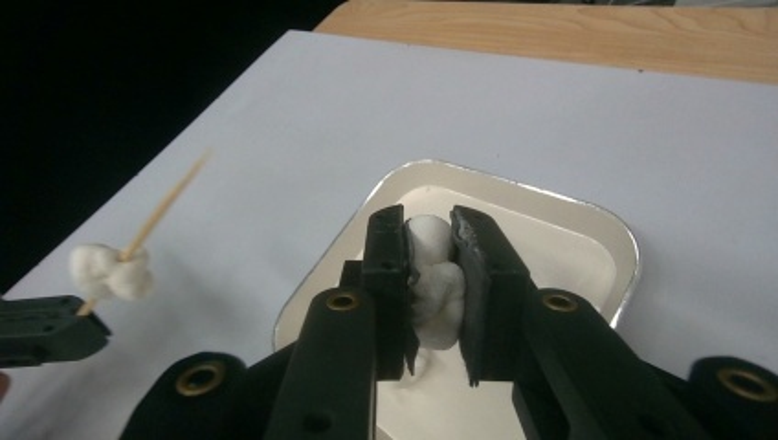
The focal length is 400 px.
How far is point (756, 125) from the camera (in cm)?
20.5
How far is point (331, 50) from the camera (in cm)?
42.5
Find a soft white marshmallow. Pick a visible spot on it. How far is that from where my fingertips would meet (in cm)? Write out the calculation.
Where the fingertips would meet: pixel (419, 243), depth: about 11.2 cm
Soft white marshmallow: pixel (432, 279), depth: about 8.9 cm
Forward = object depth - fingertip depth = 8.9 - 11.2 = -2.3 cm
Right of the fingertips: about 0.1 cm
Down from the fingertips: about 0.7 cm
Straight-line distance = sqrt(forward^2 + right^2 + down^2) = sqrt((-2.3)^2 + 0.1^2 + 0.7^2) = 2.4 cm
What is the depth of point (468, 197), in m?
0.245
